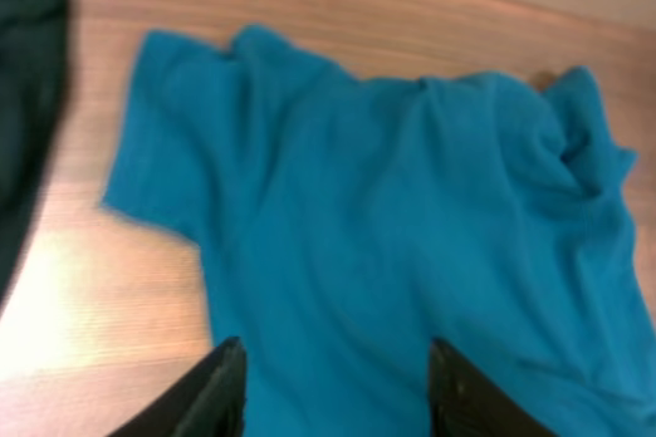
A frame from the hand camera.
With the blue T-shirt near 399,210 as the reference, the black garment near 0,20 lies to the left in the picture.
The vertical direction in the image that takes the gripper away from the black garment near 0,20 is down.
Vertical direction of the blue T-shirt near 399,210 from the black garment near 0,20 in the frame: down
